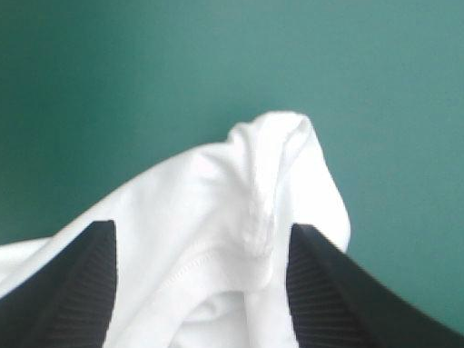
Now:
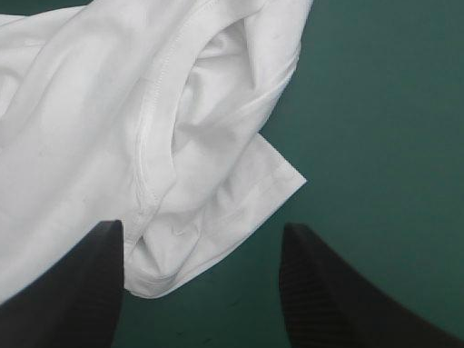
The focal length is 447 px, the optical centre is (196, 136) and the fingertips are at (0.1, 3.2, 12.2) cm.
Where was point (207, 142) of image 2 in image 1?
out of view
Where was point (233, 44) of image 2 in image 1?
[231, 309]
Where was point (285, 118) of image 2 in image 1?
out of view
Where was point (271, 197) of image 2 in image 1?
out of view
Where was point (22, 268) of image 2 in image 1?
out of view
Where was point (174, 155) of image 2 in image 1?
out of view
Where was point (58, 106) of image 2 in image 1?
out of view
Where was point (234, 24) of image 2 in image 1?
[230, 291]
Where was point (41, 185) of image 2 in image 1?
out of view
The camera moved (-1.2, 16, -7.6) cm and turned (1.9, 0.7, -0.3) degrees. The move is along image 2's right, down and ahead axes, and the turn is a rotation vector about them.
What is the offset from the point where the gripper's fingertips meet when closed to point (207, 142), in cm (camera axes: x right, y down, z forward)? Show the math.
In image 1: out of view, so can't triangulate
Depth: about 30.1 cm
Right of the camera = (x - centre x) * depth / focal length = (207 - 196) * 30.1 / 447 = 0.7 cm
Down from the camera = (y - centre y) * depth / focal length = (142 - 136) * 30.1 / 447 = 0.4 cm
Offset = (right, down, depth) - fingertips = (0.7, 0.4, 30.1) - (0.1, 3.2, 12.2) = (0.6, -2.8, 17.9) cm
Between the fingers? no
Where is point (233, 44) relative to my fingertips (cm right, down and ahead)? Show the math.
In image 1: (231, 309)
Lens distortion: small
With the camera's turn undone = (231, 309) rotated by (-1.9, -0.7, 0.3) degrees = (225, 326)
Disparity in y = 326 - 44 = 282 px
Pixels from centre = 326 - 136 = 190 px
Depth = (focal length * move down - pixels from centre * move ahead) / disparity = (447 * 16 - 190 * (-7.6)) / 282 = (7152 - (-1444)) / 282 = 8596 / 282 = 30.5 cm
Right of the camera = (x - centre x) * depth / focal length = (233 - 196) * 30.5 / 447 = 2.5 cm
Down from the camera = (y - centre y) * depth / focal length = (44 - 136) * 30.5 / 447 = -6.3 cm
Offset = (right, down, depth) - fingertips = (2.5, -6.3, 30.5) - (0.1, 3.2, 12.2) = (2.4, -9.5, 18.3) cm
Between the fingers? no
